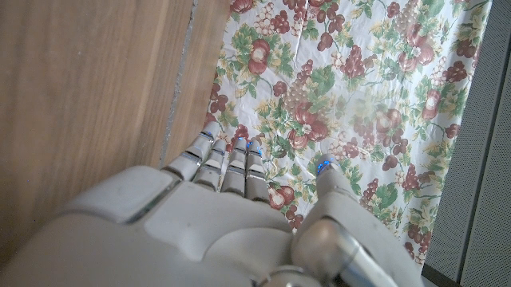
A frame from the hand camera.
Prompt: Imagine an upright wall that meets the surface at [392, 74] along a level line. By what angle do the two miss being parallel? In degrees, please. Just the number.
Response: 1

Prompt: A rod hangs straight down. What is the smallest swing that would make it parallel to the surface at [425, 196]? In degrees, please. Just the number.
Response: 41

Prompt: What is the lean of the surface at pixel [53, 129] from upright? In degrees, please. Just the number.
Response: 90

